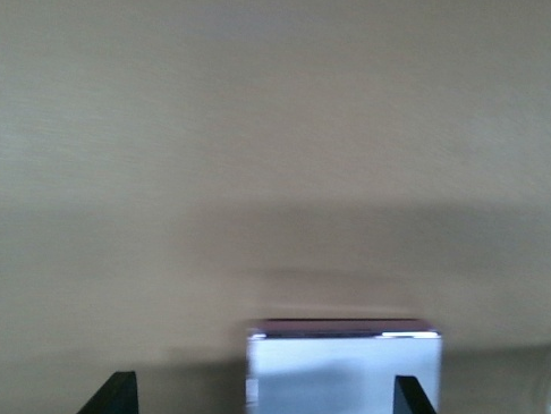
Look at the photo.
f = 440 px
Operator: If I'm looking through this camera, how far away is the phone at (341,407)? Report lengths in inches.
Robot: The depth is 6.7 in.
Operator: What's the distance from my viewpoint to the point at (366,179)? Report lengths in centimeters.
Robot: The camera is 17.8 cm from the point at (366,179).
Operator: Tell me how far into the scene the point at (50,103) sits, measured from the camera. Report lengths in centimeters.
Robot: It's 17.3 cm away.
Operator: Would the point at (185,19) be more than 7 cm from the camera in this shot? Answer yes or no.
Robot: yes
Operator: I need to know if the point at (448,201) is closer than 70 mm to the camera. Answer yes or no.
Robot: no
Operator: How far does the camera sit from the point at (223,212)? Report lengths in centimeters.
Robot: 17.7 cm.
